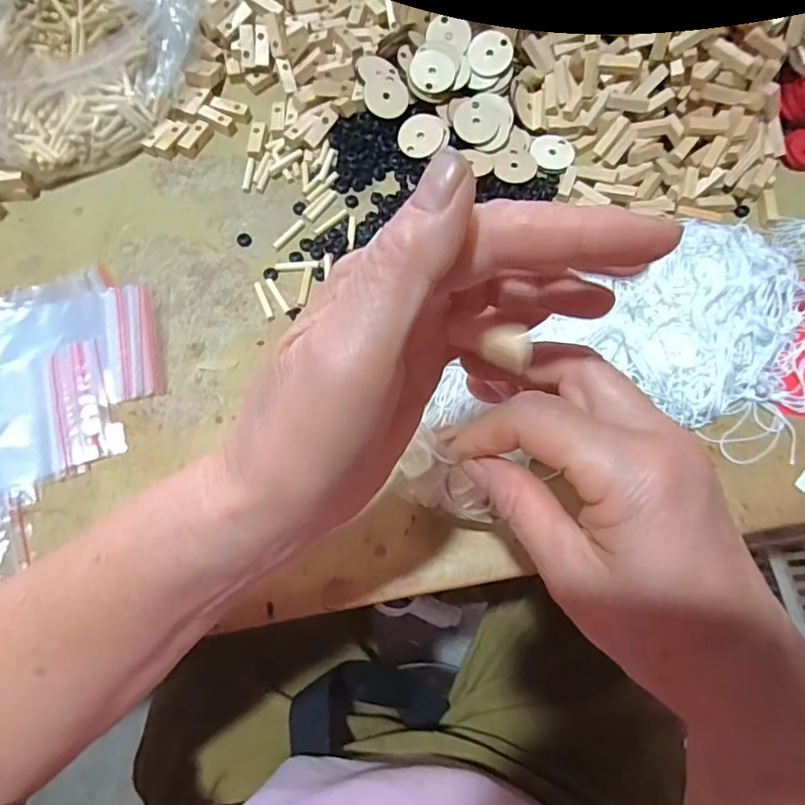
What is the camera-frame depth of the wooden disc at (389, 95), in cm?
42.5
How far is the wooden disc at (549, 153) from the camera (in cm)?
43.0
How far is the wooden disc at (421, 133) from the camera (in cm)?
42.0
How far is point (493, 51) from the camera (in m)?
0.425
